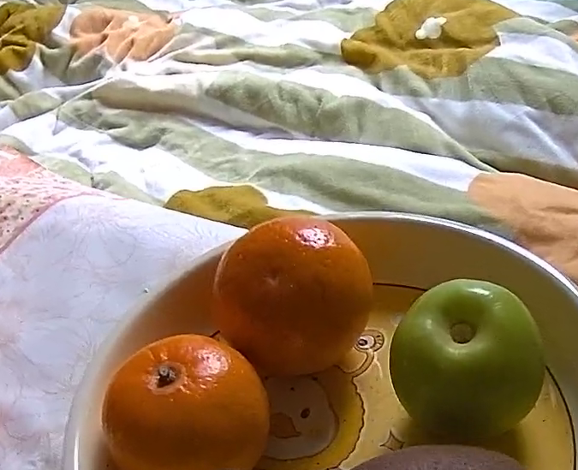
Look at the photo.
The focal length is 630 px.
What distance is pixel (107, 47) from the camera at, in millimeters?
1101

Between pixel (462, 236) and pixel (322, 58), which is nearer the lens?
pixel (462, 236)

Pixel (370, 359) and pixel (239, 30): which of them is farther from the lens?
pixel (239, 30)

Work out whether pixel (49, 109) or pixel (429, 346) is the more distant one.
pixel (49, 109)

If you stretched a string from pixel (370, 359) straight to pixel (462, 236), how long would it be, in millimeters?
65

